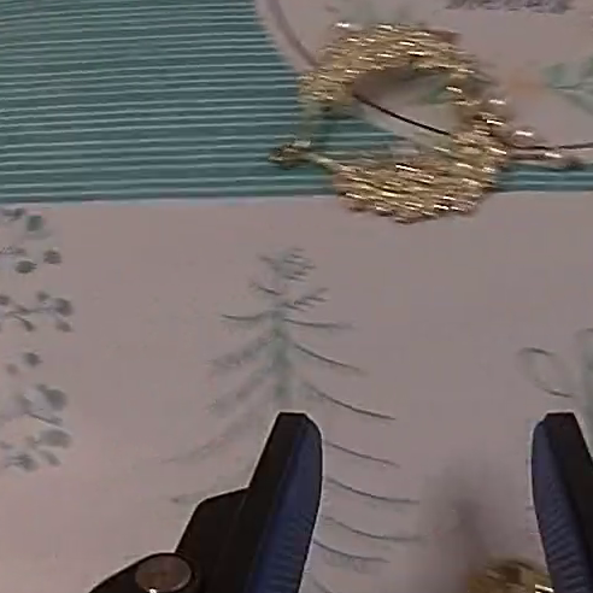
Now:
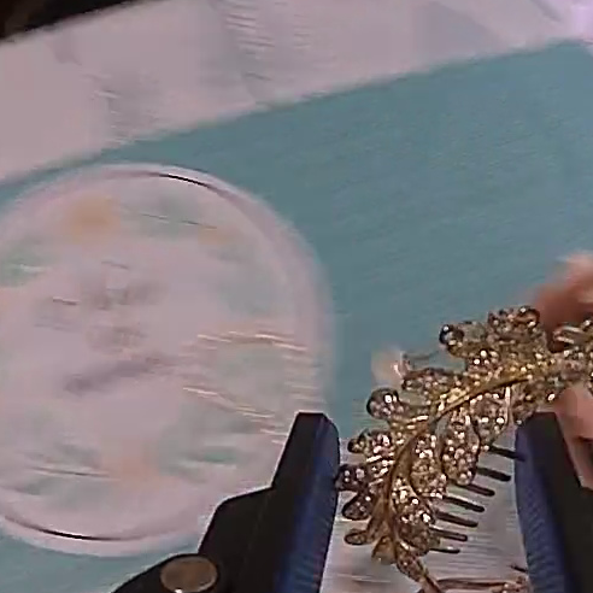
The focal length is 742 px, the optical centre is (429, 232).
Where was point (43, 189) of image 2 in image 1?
out of view
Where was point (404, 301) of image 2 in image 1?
out of view
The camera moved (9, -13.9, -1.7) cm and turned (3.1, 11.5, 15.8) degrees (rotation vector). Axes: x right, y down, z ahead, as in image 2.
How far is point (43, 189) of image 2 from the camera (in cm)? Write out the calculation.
In image 1: out of view, so can't triangulate
Estimated depth ≈ 36.6 cm
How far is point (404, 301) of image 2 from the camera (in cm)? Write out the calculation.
In image 1: out of view, so can't triangulate
Estimated depth ≈ 35.0 cm
